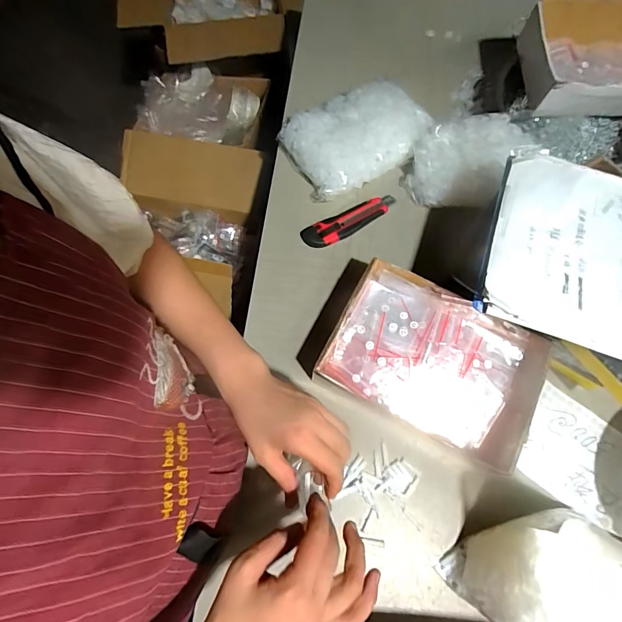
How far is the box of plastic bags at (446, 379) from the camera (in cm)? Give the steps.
Edge pixels: (341, 316), (534, 412)
Actual size across the view ≈ 27.9 cm
Size in the image = sqrt((534 - 341)^2 + (412 - 316)^2) = 216 px
Focal length ≈ 390 px
Depth = focal length * actual size / size in the image = 390 * 27.9 / 216 = 50.4 cm
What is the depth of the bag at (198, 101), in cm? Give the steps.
Edge pixels: (142, 88), (259, 109)
Actual size across the view ≈ 31.7 cm
Size in the image = sqrt((259 - 142)^2 + (109 - 88)^2) = 119 px
Depth = focal length * actual size / size in the image = 390 * 31.7 / 119 = 103.9 cm
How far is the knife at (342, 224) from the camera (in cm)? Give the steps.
Edge pixels: (303, 241), (395, 201)
Actual size across the view ≈ 15.6 cm
Size in the image = sqrt((395 - 303)^2 + (241 - 201)^2) = 100 px
Depth = focal length * actual size / size in the image = 390 * 15.6 / 100 = 60.8 cm
